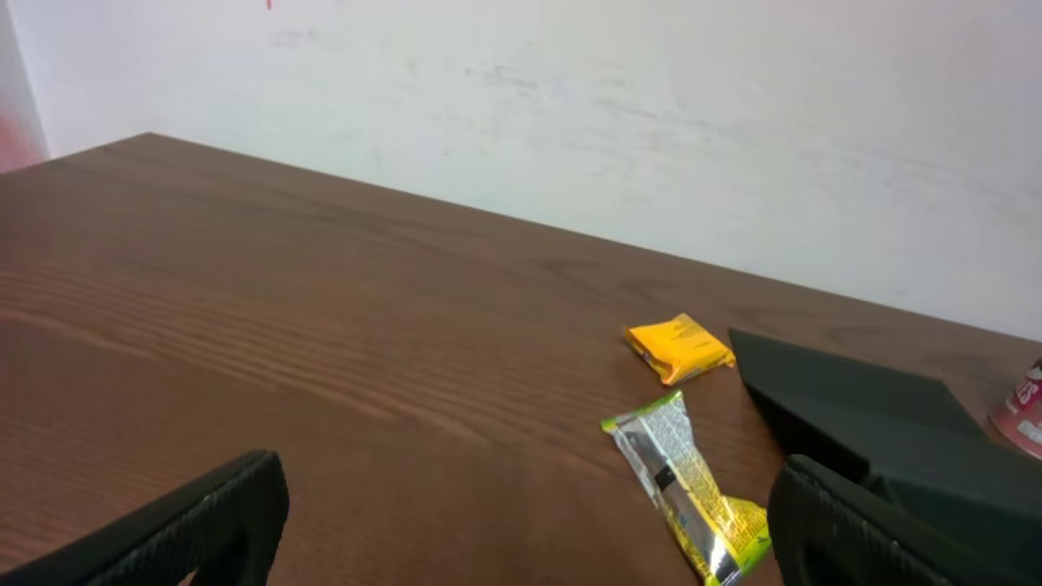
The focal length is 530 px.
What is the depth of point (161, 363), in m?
0.328
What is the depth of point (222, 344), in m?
0.353
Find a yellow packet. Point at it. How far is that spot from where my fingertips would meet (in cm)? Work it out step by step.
Where the fingertips would meet: pixel (519, 481), depth ≈ 9.5 cm
Yellow packet: pixel (674, 344), depth ≈ 41.0 cm
Forward = object depth - fingertip depth = 41.0 - 9.5 = 31.5 cm
Right of the fingertips ≈ 11.7 cm
Down from the fingertips ≈ 0.5 cm
Distance = sqrt(forward^2 + right^2 + down^2) = sqrt(31.5^2 + 11.7^2 + 0.5^2) = 33.6 cm
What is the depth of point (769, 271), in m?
0.634
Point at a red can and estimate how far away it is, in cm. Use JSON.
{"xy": [1018, 414], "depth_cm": 42.3}
